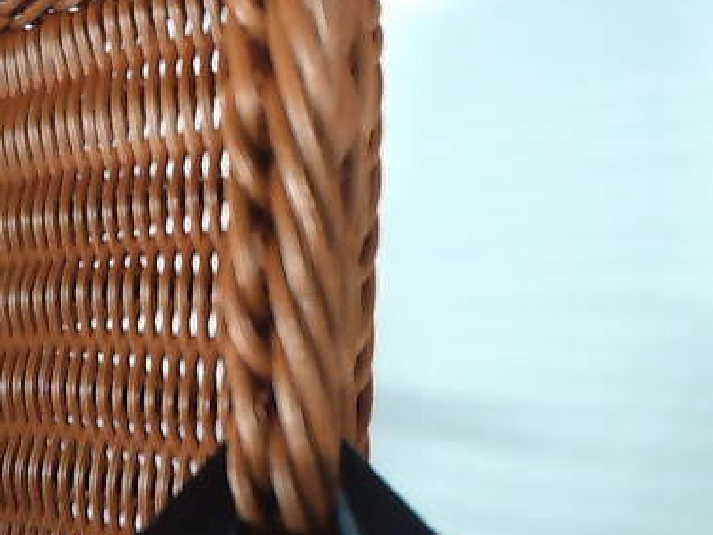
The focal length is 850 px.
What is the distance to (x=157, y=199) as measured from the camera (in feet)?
0.671

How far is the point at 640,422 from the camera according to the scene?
0.280 metres

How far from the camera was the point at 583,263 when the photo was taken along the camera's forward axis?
30.6 cm

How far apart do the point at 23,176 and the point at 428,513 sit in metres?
0.180

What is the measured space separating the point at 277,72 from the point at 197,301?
0.317 feet

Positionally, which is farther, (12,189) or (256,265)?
(12,189)

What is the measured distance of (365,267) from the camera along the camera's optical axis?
140 mm

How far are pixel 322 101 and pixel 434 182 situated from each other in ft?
0.797

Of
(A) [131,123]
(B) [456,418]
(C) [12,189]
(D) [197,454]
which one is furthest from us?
(B) [456,418]

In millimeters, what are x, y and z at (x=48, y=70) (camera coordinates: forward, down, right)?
(230, -54, -84)

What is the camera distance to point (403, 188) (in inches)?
13.96

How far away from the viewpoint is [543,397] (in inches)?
11.74

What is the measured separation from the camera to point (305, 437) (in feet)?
0.343

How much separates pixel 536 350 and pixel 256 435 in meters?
0.214

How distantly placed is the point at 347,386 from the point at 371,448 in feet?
0.722

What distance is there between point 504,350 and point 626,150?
8.2cm

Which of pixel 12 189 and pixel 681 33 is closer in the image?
pixel 12 189

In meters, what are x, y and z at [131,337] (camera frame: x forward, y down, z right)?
(0.204, 0.017, -0.055)

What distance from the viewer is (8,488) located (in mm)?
221

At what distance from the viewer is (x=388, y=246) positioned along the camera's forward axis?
1.148 feet

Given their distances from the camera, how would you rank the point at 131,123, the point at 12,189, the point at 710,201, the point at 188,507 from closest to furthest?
the point at 188,507
the point at 131,123
the point at 12,189
the point at 710,201

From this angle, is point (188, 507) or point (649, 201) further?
point (649, 201)

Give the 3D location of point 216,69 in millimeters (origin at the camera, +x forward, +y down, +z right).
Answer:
(202, -47, -33)
